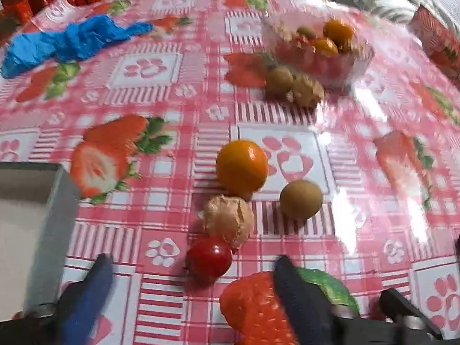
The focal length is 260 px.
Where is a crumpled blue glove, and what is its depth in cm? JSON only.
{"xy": [69, 41], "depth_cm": 30.1}
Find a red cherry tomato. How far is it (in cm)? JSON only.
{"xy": [209, 260], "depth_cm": 13.1}
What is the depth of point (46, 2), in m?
1.297
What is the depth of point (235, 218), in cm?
14.1
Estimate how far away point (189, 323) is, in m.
0.132
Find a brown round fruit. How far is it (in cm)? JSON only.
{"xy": [300, 200], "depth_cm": 14.6}
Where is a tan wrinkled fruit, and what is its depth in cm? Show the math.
Position in the image: (228, 221)
Edge pixels: (204, 205), (252, 231)
Apparent size = sqrt((252 - 204)**2 + (231 - 205)**2) = 55 px
Physical size ~ 3.1 cm
Depth = focal length * physical size / apparent size = 260 * 3.1 / 55 = 14.7 cm
